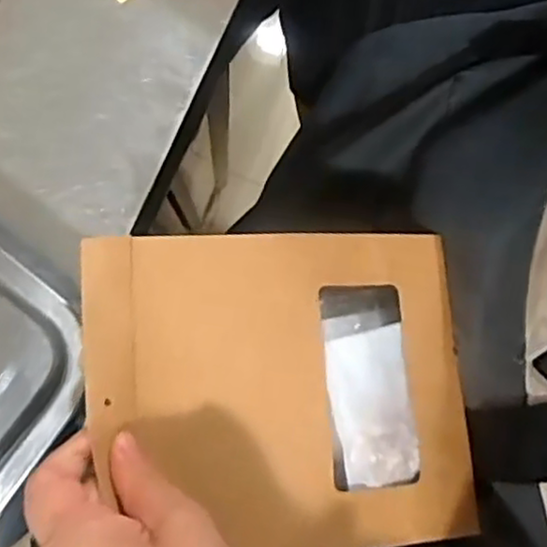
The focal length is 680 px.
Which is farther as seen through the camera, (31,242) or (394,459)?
(31,242)

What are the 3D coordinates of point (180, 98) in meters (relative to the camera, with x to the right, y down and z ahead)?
(-0.062, -0.115, 0.434)

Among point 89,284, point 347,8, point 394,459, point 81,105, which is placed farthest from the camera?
point 347,8

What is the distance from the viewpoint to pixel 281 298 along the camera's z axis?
0.354 meters

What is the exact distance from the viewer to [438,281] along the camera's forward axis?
0.383 meters

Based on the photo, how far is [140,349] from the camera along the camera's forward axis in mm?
329

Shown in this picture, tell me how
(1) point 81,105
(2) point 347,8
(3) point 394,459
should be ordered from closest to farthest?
1. (3) point 394,459
2. (1) point 81,105
3. (2) point 347,8

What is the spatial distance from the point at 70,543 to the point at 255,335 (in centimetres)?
12.2

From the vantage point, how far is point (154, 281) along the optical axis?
1.091ft

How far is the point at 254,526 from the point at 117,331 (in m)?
0.109

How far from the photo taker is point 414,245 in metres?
0.383

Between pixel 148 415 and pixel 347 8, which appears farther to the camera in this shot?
pixel 347 8

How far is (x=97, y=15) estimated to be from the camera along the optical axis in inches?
17.05

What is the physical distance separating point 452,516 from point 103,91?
12.41 inches

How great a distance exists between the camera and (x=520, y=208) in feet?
1.116

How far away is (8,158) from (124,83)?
89mm

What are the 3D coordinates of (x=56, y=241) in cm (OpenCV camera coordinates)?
(-14.1, -2.2, 43.6)

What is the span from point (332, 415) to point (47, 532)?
146 mm

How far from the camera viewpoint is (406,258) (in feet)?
1.240

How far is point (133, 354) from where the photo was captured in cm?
32.8

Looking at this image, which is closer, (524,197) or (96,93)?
(524,197)

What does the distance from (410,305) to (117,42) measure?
25.1cm

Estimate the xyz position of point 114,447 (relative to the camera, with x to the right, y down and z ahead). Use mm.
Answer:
(-71, 73, 318)
